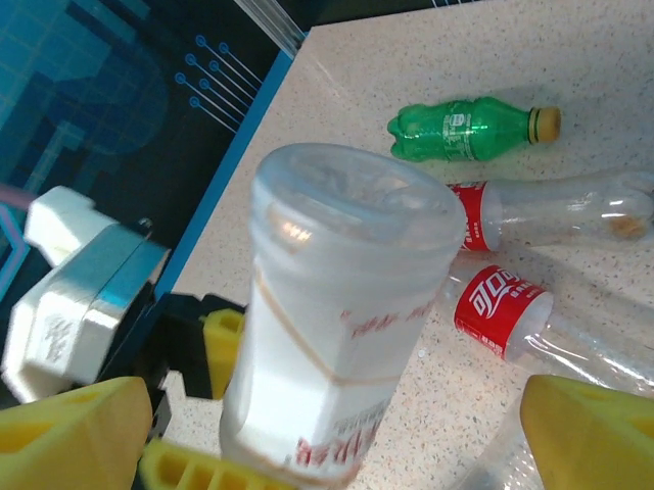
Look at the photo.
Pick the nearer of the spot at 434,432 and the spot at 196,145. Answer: The spot at 434,432
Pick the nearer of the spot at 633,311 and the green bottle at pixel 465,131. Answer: The spot at 633,311
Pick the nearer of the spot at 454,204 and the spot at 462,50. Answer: The spot at 454,204
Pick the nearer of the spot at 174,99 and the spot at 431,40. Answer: The spot at 431,40
